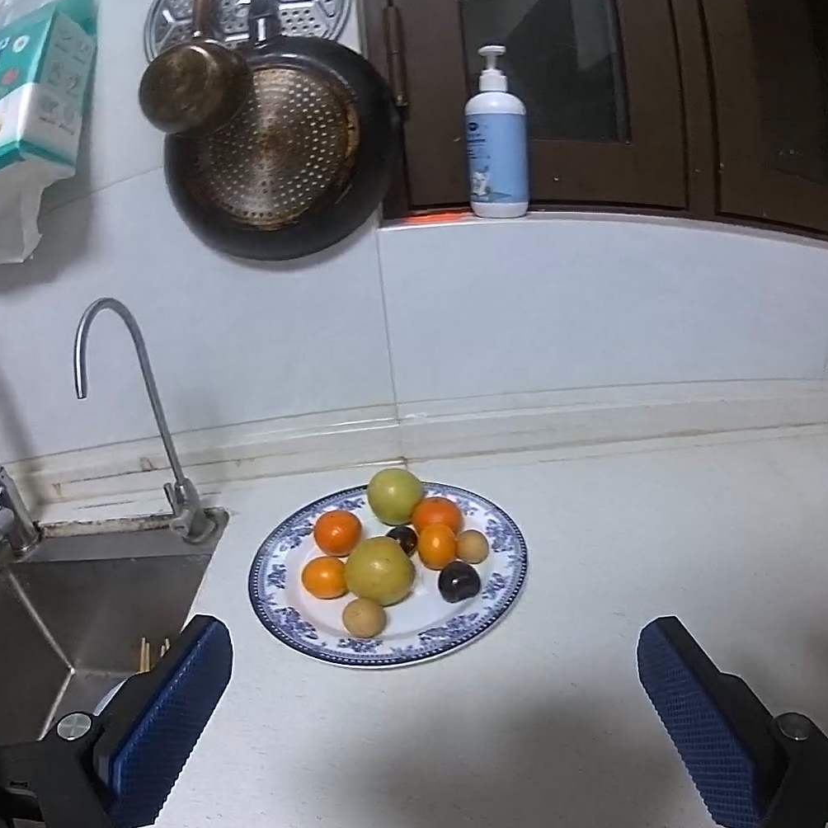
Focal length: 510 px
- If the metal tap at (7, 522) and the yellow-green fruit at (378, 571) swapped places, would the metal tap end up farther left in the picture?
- no
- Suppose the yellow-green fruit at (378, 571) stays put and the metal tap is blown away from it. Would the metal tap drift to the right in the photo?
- no
